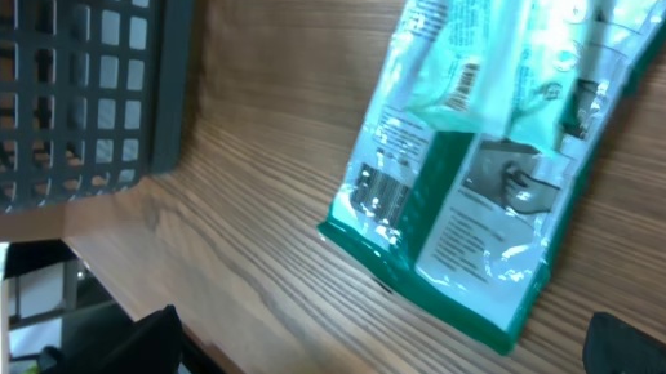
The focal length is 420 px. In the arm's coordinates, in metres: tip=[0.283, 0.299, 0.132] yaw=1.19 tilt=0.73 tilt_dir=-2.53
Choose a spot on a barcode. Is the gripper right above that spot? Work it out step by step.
Barcode: at (380, 196)
Spot straight below the gripper: (546, 241)
Offset right in the picture ~ -0.097 m
Offset up in the picture ~ 0.015 m
Picture right, in the arm's axes = (cos(yaw), sin(yaw)) = (cos(1.19), sin(1.19)) = (0.372, 0.928)
Picture up, in the arm's axes = (-sin(yaw), cos(yaw)) = (-0.928, 0.372)
Move = offset right * picture right + offset up * picture up = -0.097 * (0.372, 0.928) + 0.015 * (-0.928, 0.372) = (-0.050, -0.084) m
New position = tip + move = (0.283, 0.299) + (-0.050, -0.084) = (0.233, 0.215) m
Distance to move = sqrt((-0.050)**2 + (-0.084)**2) = 0.098 m
Lined up (within 0.02 m)? 0.098 >= 0.02, so no
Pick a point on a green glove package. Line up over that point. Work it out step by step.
Green glove package: at (452, 209)
Spot straight below the gripper: (546, 241)
Offset right in the picture ~ -0.052 m
Offset up in the picture ~ 0.011 m
Picture right, in the arm's axes = (cos(yaw), sin(yaw)) = (cos(1.19), sin(1.19)) = (0.372, 0.928)
Picture up, in the arm's axes = (-sin(yaw), cos(yaw)) = (-0.928, 0.372)
Move = offset right * picture right + offset up * picture up = -0.052 * (0.372, 0.928) + 0.011 * (-0.928, 0.372) = (-0.030, -0.044) m
New position = tip + move = (0.283, 0.299) + (-0.030, -0.044) = (0.253, 0.255) m
Distance to move = sqrt((-0.030)**2 + (-0.044)**2) = 0.053 m
Already lined up (within 0.02 m)? 0.053 >= 0.02, so no
